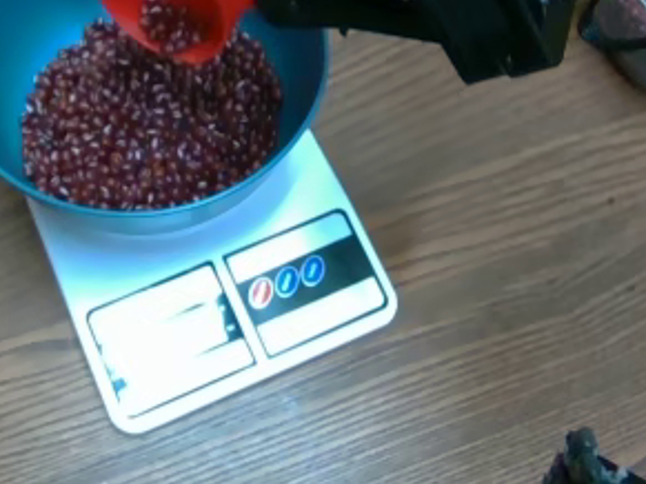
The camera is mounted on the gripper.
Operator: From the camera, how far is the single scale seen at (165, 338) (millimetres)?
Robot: Close to 342mm.
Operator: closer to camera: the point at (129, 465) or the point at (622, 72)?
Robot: The point at (129, 465) is closer.
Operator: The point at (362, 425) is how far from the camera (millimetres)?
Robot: It's roughly 360mm from the lens.
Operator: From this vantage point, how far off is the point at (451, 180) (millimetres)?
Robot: About 417mm from the camera.
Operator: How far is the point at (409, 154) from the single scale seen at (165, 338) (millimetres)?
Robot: It's about 175mm.
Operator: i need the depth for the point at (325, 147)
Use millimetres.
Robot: Its depth is about 414mm.
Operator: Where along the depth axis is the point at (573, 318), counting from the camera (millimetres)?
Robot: About 398mm.
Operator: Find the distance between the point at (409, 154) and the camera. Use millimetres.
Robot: Somewhere near 420mm.
